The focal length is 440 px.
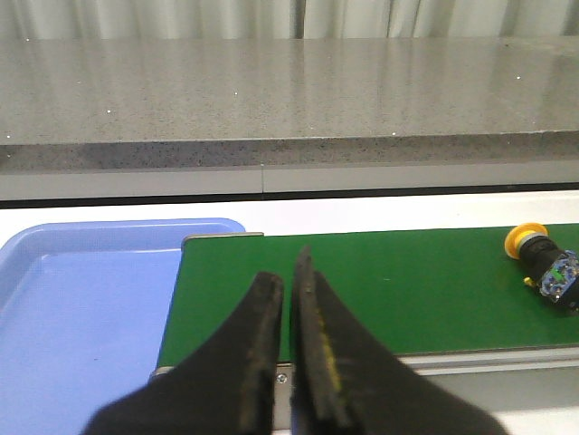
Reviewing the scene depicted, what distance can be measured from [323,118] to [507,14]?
737 mm

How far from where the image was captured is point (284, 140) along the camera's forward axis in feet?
1.88

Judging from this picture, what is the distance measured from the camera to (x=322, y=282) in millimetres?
106

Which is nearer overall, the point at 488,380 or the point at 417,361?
the point at 417,361

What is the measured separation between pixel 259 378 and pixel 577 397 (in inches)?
15.89

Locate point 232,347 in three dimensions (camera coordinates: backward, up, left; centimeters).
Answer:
(-7.7, -2.6, 1.0)

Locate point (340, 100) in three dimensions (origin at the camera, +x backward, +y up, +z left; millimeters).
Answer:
(-707, 155, -80)

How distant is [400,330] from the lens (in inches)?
13.11

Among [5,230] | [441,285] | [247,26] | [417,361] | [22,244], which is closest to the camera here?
[417,361]

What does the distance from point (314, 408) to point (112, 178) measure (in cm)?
58.0

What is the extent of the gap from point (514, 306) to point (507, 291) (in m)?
0.02

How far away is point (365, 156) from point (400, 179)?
65 millimetres

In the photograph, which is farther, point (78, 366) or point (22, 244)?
point (22, 244)

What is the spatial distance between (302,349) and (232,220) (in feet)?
1.46

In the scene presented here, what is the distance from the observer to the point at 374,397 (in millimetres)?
63

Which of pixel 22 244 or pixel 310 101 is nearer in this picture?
pixel 22 244

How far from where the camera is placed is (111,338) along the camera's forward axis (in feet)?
1.34

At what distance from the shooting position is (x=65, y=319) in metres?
0.43

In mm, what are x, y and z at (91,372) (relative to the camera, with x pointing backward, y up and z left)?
(-377, -148, 167)

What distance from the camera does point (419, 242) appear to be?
0.42m

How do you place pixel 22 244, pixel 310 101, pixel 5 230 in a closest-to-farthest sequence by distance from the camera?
pixel 22 244 < pixel 5 230 < pixel 310 101

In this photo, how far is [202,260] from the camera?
402 mm

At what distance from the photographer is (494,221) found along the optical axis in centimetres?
57.7
